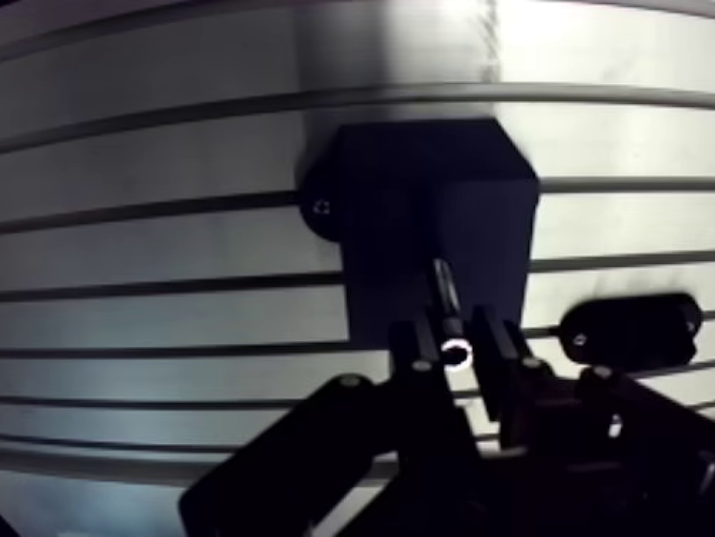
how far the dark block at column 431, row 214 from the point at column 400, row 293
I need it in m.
0.036

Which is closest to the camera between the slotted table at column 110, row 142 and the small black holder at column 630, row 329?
slotted table

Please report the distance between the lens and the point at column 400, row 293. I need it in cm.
21.7

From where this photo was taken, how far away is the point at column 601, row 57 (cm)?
22.8

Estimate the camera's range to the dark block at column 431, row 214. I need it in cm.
19.9

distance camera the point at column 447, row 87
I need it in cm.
24.3

